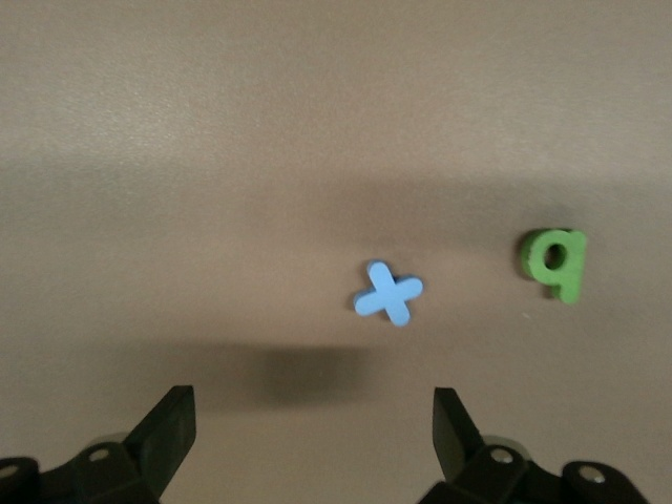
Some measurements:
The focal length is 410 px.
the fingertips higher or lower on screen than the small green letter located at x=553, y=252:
lower
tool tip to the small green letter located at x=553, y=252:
123 millimetres
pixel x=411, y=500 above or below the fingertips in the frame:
below
